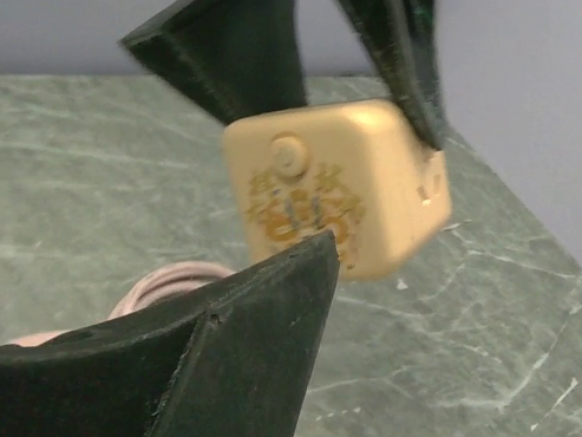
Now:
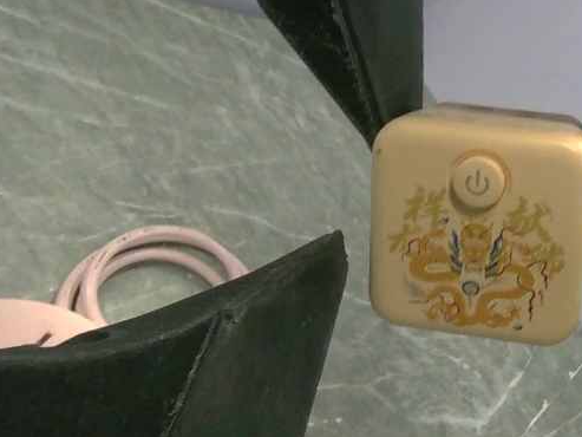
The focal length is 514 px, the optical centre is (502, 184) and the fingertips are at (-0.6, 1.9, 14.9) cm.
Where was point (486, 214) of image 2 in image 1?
[301, 181]
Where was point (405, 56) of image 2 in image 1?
[273, 74]
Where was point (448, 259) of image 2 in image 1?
[287, 221]
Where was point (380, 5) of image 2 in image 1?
[230, 41]
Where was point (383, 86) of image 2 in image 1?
[246, 101]
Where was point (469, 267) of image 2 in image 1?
[303, 224]
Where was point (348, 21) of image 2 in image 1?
[195, 58]
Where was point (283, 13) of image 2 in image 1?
[152, 62]
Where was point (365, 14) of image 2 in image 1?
[213, 50]
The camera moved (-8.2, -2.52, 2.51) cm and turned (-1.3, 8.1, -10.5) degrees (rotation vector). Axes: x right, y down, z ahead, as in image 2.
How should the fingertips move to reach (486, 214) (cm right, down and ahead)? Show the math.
Match in image 1: (301, 181)
Lens distortion: small
With the camera's turn undone = (301, 181) rotated by (1.3, -8.1, 10.5) degrees = (217, 123)
Shift in x = 217 − 486 = -269 px
Pixels from centre = 217 − 502 = -285 px
Depth = (focal length × move right − pixels from centre × move ahead) ÷ shift = (514 × (-8.2) − (-285) × 2.51) ÷ (-269) = (-4214.8 − (-715.35)) ÷ (-269) = -3499.45 ÷ (-269) = 13.0 cm
Right of the camera = (x − centre x) × depth ÷ focal length = (486 − 502) × 13.0 ÷ 514 = -0.4 cm
Down from the camera = (y − centre y) × depth ÷ focal length = (214 − 184) × 13.0 ÷ 514 = 0.8 cm
From the fingertips = (right, down, depth) − fingertips = (-0.4, 0.8, 13.0) − (-0.6, 1.9, 14.9) = (0.2, -1.1, -1.9) cm
Between the fingers? no
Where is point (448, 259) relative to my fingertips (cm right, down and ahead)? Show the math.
Match in image 1: (287, 221)
Lens distortion: small
With the camera's turn undone = (287, 221) rotated by (1.3, -8.1, 10.5) degrees = (194, 162)
Shift in x = 194 − 448 = -254 px
Pixels from centre = 194 − 502 = -308 px
Depth = (focal length × move right − pixels from centre × move ahead) ÷ shift = (514 × (-8.2) − (-308) × 2.51) ÷ (-254) = (-4214.8 − (-773.08)) ÷ (-254) = -3441.72 ÷ (-254) = 13.6 cm
Right of the camera = (x − centre x) × depth ÷ focal length = (448 − 502) × 13.6 ÷ 514 = -1.4 cm
Down from the camera = (y − centre y) × depth ÷ focal length = (259 − 184) × 13.6 ÷ 514 = 2.0 cm
From the fingertips = (right, down, depth) − fingertips = (-1.4, 2.0, 13.6) − (-0.6, 1.9, 14.9) = (-0.8, 0.1, -1.3) cm
Between the fingers? maybe
